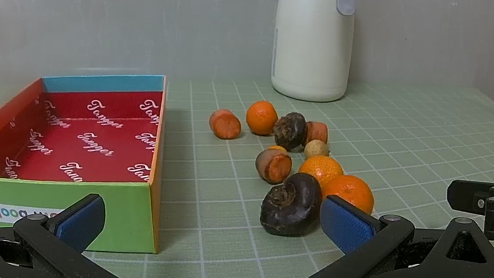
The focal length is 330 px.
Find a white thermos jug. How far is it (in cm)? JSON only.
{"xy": [313, 41], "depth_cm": 45.7}
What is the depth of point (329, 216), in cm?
12.1
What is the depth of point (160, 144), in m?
0.245
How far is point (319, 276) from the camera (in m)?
0.066
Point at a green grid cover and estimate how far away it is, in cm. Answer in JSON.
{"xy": [405, 139], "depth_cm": 37.7}
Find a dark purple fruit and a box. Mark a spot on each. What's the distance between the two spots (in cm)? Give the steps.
Dark purple fruit: at (291, 204), depth ≈ 22.0 cm
Box: at (68, 139), depth ≈ 34.9 cm
Difference across the image ≈ 22.2 cm
Depth difference = 34.9 - 22.0 = 12.9 cm
Distance = √(difference across the image² + depth difference²) = √(22.2² + 12.9²) = 25.7 cm
